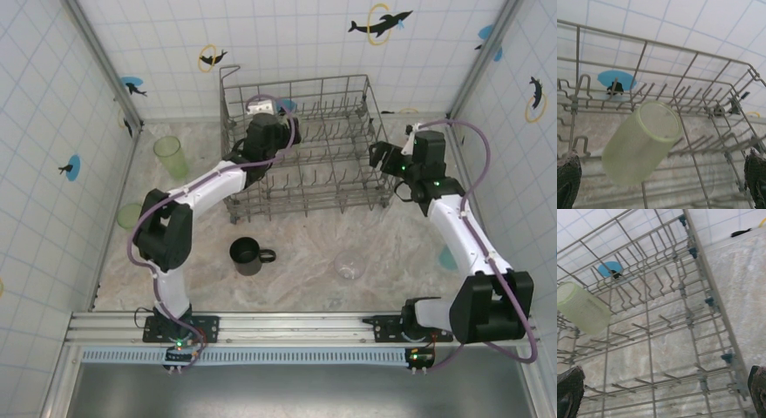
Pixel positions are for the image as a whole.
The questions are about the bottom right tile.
What's the minimum gripper opening that fits around the green tumbler at pixel <579, 307> (millimetres)? Number only. -> 70
What is the longest dimension of the green tumbler at pixel <579, 307> (millimetres)? Number only. -> 130
